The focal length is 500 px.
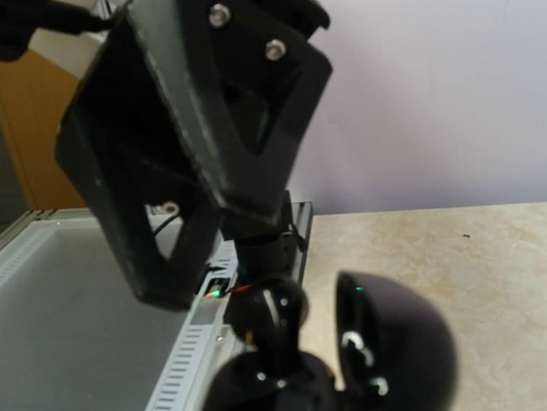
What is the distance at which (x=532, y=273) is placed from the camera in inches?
22.49

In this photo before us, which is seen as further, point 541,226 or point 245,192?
point 541,226

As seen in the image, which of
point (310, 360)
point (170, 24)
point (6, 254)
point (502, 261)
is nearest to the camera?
point (310, 360)

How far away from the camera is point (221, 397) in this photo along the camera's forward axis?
93 mm

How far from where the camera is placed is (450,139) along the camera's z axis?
29.68 inches

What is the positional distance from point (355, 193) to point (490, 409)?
0.464 m

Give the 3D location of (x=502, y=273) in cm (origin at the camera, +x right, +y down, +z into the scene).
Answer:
(28.3, 8.5, 58.2)

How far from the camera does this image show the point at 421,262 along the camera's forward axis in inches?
24.93

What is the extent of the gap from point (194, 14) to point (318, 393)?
9.6 centimetres

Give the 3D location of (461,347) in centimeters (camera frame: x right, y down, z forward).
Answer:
(19.4, 14.6, 48.6)

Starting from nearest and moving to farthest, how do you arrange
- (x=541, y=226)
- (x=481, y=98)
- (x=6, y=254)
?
(x=541, y=226), (x=481, y=98), (x=6, y=254)

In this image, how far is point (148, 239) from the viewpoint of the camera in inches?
5.40

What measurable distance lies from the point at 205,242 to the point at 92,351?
472mm

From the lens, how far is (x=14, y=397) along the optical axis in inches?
19.47

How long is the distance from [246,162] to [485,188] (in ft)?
2.488

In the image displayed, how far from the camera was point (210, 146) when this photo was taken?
10.7 centimetres

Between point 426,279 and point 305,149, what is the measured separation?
303mm

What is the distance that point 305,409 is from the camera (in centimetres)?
9.0

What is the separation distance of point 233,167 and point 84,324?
22.60 inches

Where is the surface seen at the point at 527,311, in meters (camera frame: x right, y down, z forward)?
(0.283, 0.119, 0.514)

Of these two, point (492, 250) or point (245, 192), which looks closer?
point (245, 192)

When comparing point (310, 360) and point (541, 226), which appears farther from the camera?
point (541, 226)

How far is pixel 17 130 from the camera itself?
1.426 meters
